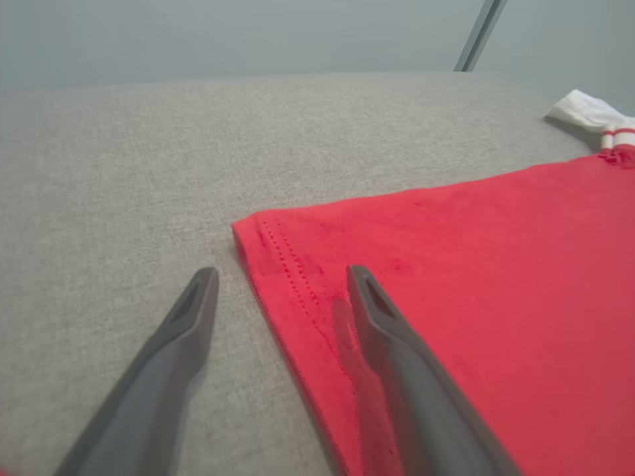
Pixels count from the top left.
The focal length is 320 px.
depth check: point (13, 194) vs point (320, 434), which is farther Answer: Point (13, 194)
Could you work out the distance between point (320, 434) and point (13, 194)? No need to be exact. Answer: 0.15 meters
Out of point (599, 443) and point (187, 196), which is closer in? Answer: Point (599, 443)
If I drew a straight line from point (576, 394) to point (196, 196), how long would it be? No need to be exact. Answer: 0.16 meters
Identify the one closer to the camera: point (196, 196) or point (280, 307). Answer: Point (280, 307)
what is distance of point (576, 394) to the camera
No need to be exact. Answer: 0.11 meters
